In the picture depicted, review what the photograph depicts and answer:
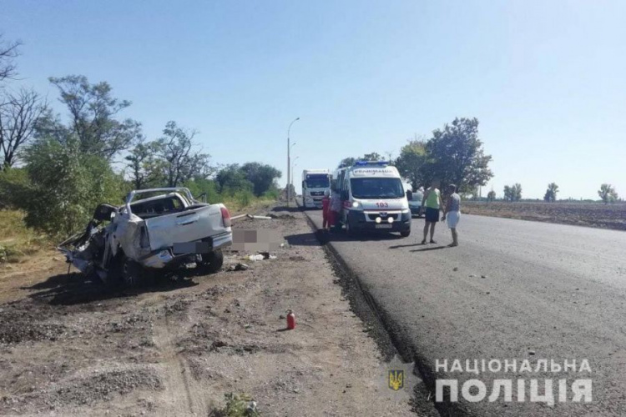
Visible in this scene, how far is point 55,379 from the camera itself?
4.60 metres

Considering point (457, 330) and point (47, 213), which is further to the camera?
point (47, 213)

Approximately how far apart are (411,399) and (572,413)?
3.76 feet

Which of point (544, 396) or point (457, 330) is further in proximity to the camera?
point (457, 330)

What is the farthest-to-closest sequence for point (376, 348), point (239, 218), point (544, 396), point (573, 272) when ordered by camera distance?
point (239, 218) > point (573, 272) > point (376, 348) > point (544, 396)

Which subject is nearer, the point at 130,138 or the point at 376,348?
the point at 376,348

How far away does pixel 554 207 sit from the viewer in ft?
192

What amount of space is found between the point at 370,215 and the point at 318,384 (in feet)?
40.1

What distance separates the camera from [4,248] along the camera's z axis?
48.5ft

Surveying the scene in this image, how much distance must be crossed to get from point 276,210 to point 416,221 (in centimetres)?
1812

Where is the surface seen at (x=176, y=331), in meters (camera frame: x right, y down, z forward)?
(-1.63, 1.47, 6.08)

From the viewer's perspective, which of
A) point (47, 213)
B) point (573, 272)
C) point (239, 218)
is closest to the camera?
point (573, 272)

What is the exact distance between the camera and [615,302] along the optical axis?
274 inches

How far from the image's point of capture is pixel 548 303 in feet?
22.7

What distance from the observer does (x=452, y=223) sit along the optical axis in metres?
14.0

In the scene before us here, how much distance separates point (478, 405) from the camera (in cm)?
385

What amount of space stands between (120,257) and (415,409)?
7.16 metres

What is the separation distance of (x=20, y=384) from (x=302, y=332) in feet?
9.35

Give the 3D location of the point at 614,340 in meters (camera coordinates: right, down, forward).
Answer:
(3.09, 1.36, 5.23)

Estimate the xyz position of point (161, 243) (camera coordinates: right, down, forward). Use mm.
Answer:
(-2619, 613, 8820)

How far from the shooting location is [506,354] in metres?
4.84

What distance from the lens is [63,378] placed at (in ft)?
15.1

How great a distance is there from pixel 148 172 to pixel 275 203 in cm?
2748
